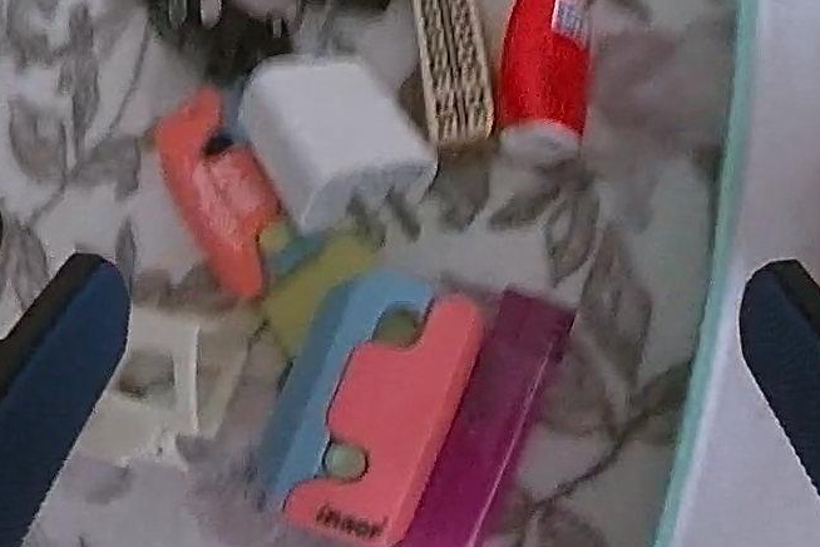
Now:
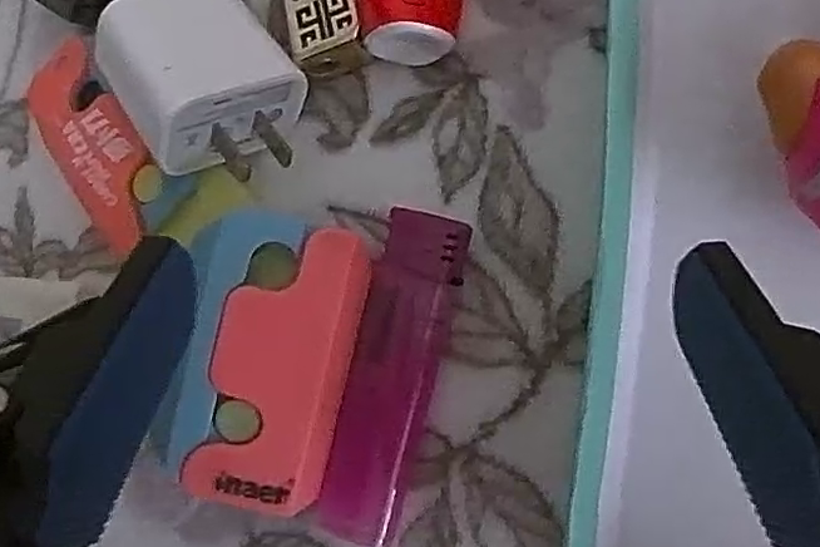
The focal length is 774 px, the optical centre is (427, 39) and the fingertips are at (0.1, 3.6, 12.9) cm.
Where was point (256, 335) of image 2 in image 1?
[374, 387]
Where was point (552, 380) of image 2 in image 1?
[630, 451]
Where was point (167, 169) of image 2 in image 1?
[301, 228]
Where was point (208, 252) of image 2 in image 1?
[340, 308]
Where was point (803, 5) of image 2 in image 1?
out of view
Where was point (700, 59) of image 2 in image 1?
[791, 187]
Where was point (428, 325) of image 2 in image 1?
[529, 392]
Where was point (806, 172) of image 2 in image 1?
out of view
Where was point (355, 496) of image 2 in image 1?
[437, 538]
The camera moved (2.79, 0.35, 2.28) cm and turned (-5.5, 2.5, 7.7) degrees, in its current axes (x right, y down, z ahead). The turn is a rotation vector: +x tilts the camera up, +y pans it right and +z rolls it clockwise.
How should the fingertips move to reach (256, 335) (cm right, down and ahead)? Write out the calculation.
Same point in image 1: (374, 387)
Lens distortion: too large to triangulate
Depth by eye ≈ 15.9 cm
Right of the camera ≈ -3.8 cm
Down from the camera ≈ 6.5 cm
From the fingertips = (right, down, depth) − fingertips = (-3.8, 6.5, 15.9) − (0.1, 3.6, 12.9) = (-3.9, 2.9, 3.0) cm
If I closed now, would that point be between the fingertips? no
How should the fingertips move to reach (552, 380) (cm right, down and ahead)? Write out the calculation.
Same point in image 1: (630, 451)
Lens distortion: too large to triangulate
Depth by eye ≈ 15.8 cm
Right of the camera ≈ 2.8 cm
Down from the camera ≈ 7.5 cm
From the fingertips = (right, down, depth) − fingertips = (2.8, 7.5, 15.8) − (0.1, 3.6, 12.9) = (2.7, 3.9, 2.9) cm
If I closed now, would that point be between the fingertips? no
